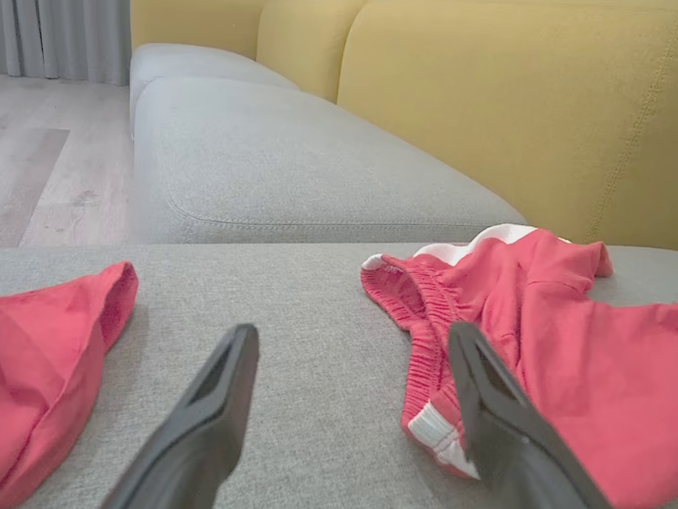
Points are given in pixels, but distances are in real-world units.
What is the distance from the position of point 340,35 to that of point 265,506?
5.363ft

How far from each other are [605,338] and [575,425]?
0.092 metres

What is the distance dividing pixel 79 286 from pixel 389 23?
125.2 centimetres

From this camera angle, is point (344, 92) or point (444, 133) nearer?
point (444, 133)

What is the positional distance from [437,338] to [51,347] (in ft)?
0.615

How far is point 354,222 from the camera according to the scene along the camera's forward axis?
60.8cm

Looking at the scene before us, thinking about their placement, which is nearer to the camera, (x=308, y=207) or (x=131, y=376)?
(x=131, y=376)

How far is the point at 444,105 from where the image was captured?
1.051 metres

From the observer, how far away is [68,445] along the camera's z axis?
0.578 ft

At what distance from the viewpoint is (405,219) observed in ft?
2.087

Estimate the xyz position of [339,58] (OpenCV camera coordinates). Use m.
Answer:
(0.003, -0.635, 1.623)

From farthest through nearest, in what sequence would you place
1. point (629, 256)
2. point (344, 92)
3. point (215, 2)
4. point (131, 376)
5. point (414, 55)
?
1. point (215, 2)
2. point (344, 92)
3. point (414, 55)
4. point (629, 256)
5. point (131, 376)

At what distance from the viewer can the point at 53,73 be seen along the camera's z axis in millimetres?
3118

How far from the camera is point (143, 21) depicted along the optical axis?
2489mm

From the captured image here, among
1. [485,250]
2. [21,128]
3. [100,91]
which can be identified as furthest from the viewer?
[100,91]

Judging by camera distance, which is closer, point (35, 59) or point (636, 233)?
point (636, 233)

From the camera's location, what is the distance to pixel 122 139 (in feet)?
6.648

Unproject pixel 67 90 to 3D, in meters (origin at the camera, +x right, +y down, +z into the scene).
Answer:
(-1.534, -0.922, 2.812)

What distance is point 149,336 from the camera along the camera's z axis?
253 millimetres

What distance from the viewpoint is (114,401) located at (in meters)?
0.206

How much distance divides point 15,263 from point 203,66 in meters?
1.538

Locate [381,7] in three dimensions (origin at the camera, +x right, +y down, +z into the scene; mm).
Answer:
(121, -689, 1400)

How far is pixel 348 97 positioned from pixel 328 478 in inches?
57.78
